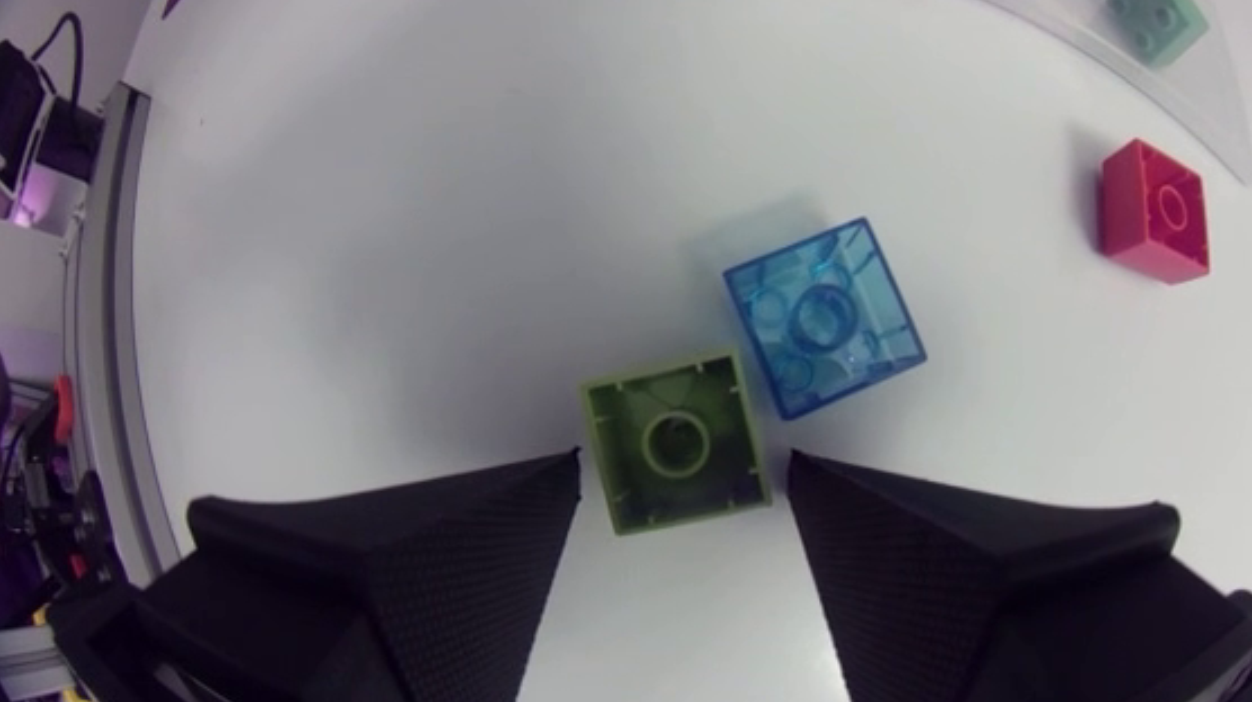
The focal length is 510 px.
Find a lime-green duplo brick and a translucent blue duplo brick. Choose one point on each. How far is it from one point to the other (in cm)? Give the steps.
Lime-green duplo brick: at (674, 442), depth ≈ 10.1 cm
Translucent blue duplo brick: at (823, 320), depth ≈ 9.8 cm
Difference across the image ≈ 3.8 cm
Depth difference = 10.1 − 9.8 = 0.3 cm
Total distance = √(difference across the image² + depth difference²) = √(3.8² + 0.3²) = 3.8 cm
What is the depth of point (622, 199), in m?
0.126
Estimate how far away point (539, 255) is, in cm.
12.6
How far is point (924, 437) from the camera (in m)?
0.112
